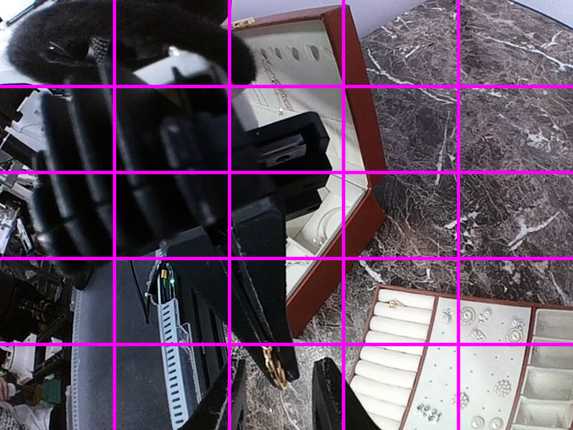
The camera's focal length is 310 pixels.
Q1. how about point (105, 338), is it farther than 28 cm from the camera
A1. yes

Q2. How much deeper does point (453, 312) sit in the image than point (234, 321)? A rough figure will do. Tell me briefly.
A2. Roughly 12 cm.

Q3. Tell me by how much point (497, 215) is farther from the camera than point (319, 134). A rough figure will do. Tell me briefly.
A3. Estimated 14 cm.

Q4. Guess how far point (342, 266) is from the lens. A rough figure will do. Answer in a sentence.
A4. It's 32 cm away.

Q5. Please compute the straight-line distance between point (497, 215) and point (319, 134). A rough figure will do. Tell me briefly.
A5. About 25 cm.

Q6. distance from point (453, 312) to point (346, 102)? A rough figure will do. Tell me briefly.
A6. About 20 cm, straight-line.

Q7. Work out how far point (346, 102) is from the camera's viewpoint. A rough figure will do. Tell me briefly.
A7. About 23 cm.

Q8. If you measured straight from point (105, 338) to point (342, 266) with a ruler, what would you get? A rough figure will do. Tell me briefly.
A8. 51 cm

